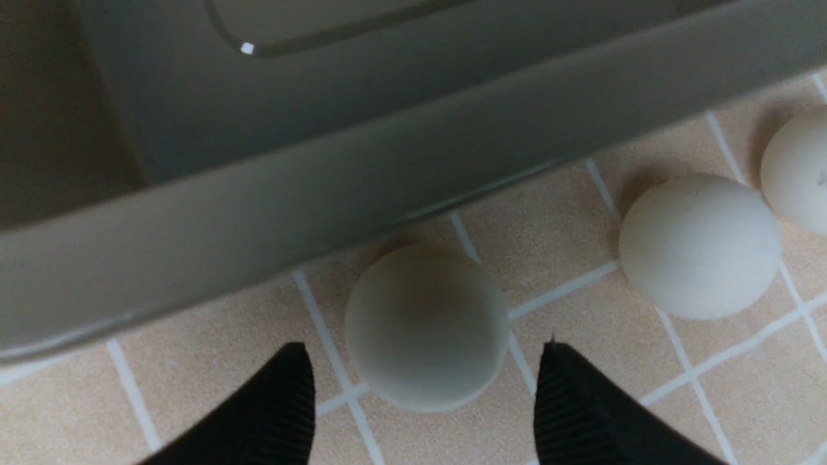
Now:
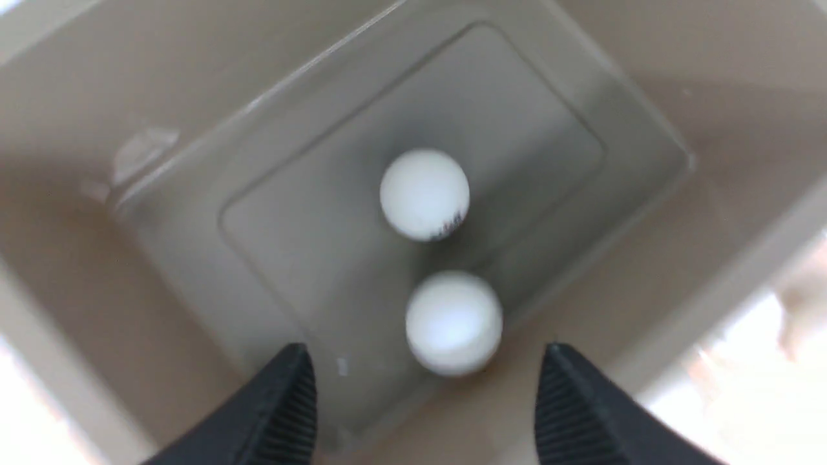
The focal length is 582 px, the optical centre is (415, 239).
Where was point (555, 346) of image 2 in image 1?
on the gripper
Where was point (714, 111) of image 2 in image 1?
out of view
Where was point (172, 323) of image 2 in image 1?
out of view
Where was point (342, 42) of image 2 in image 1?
out of view
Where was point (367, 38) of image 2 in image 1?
out of view
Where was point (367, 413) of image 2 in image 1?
[272, 131]
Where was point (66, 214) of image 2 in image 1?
out of view
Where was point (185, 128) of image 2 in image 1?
out of view
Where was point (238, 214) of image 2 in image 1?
out of view
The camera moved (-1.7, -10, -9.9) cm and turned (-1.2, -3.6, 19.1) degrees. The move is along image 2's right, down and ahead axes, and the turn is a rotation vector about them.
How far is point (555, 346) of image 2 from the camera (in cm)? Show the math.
In image 1: it moves with the camera, so can't triangulate
Estimated depth: about 11.4 cm
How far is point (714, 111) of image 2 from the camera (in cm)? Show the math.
In image 1: out of view, so can't triangulate
Estimated depth: about 27.8 cm
